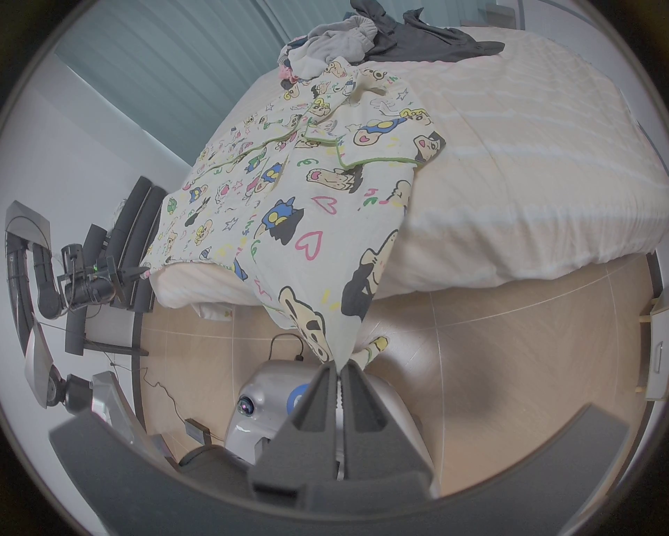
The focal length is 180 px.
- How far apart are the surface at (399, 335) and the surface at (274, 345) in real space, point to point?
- 44.8 cm
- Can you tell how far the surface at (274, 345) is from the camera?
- 63.0 cm
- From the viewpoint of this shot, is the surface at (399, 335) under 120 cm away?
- yes
